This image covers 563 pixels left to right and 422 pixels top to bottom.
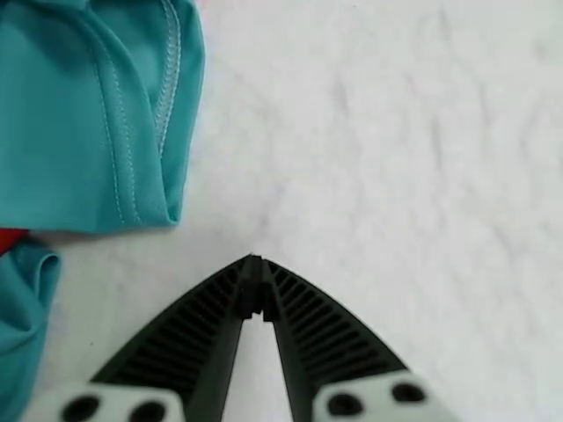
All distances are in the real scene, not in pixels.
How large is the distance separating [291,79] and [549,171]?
0.10 m

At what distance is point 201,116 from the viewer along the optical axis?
6.04 inches

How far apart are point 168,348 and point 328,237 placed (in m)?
0.07

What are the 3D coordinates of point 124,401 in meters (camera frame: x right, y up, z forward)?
(-0.027, -0.034, 0.070)

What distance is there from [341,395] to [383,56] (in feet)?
0.41

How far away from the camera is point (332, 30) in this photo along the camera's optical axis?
15.4 cm

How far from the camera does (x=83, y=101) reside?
0.462 ft

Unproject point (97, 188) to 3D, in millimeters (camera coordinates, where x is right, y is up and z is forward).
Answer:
(-64, 8, 140)

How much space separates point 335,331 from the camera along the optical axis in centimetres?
9.3

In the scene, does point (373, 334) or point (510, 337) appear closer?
point (373, 334)

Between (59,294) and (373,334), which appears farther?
(59,294)

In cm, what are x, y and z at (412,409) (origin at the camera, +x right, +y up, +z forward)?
(2.3, -3.5, 7.0)

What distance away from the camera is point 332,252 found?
0.474ft

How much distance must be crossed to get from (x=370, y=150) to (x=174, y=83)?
7.8 centimetres

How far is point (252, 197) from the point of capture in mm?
149

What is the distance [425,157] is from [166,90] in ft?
0.33

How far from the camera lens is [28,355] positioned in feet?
0.44

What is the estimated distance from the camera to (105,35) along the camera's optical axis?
5.56 inches

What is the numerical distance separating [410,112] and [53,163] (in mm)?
127

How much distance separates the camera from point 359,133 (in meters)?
0.15

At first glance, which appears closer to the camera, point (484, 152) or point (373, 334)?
point (373, 334)
